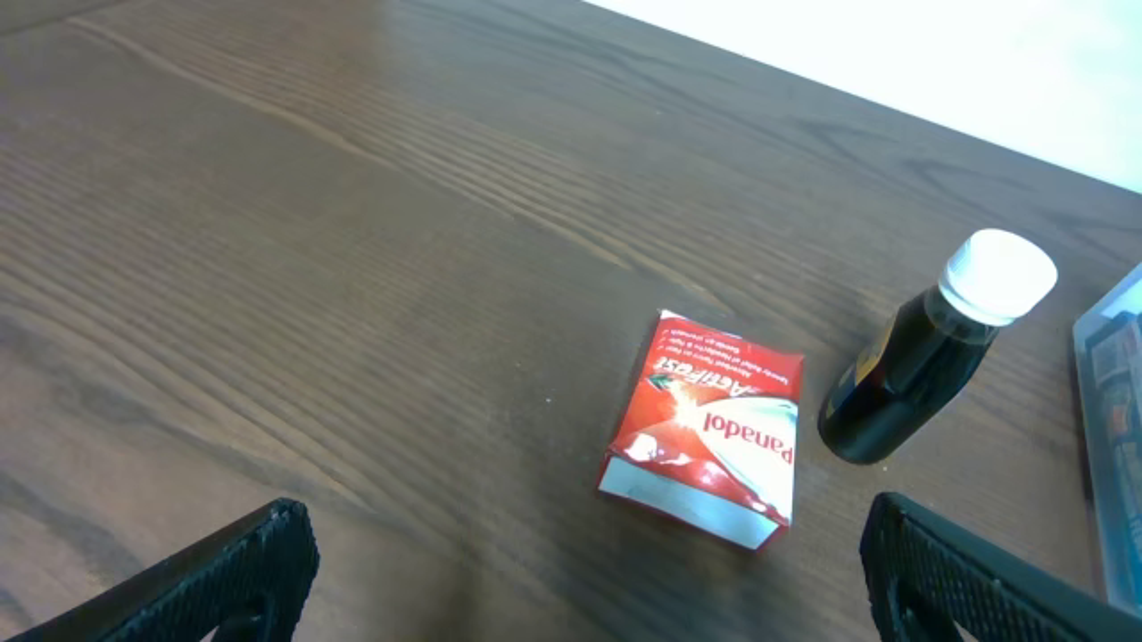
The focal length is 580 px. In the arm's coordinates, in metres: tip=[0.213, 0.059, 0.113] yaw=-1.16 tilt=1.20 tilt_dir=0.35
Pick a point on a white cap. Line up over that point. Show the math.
White cap: at (1001, 275)
Where the gripper would land: below the image
Offset right in the image: about 0.151 m
Offset up in the image: about 0.107 m
Image right, in the arm's axes = (cos(yaw), sin(yaw)) = (cos(-1.16), sin(-1.16)) = (0.399, -0.917)
Image up, in the arm's axes = (-sin(yaw), cos(yaw)) = (0.917, 0.399)
Move = offset right * image right + offset up * image up = 0.151 * (0.399, -0.917) + 0.107 * (0.917, 0.399) = (0.158, -0.096) m
New position = tip + move = (0.213, 0.059) + (0.158, -0.096) = (0.371, -0.037) m
Length of the move = sqrt(0.158^2 + (-0.096)^2) = 0.185 m
Lined up before the move (within 0.02 m)? 0.185 >= 0.02, so no
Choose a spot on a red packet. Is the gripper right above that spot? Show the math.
Red packet: at (703, 446)
Where the gripper would land: below the image
Offset right in the image: about 0.067 m
Offset up in the image: about 0.076 m
Image right, in the arm's axes = (cos(yaw), sin(yaw)) = (cos(-1.16), sin(-1.16)) = (0.399, -0.917)
Image up, in the arm's axes = (-sin(yaw), cos(yaw)) = (0.917, 0.399)
Move = offset right * image right + offset up * image up = 0.067 * (0.399, -0.917) + 0.076 * (0.917, 0.399) = (0.096, -0.031) m
New position = tip + move = (0.213, 0.059) + (0.096, -0.031) = (0.309, 0.028) m
Length of the move = sqrt(0.096^2 + (-0.031)^2) = 0.101 m
Lined up (within 0.02 m)? 0.101 >= 0.02, so no
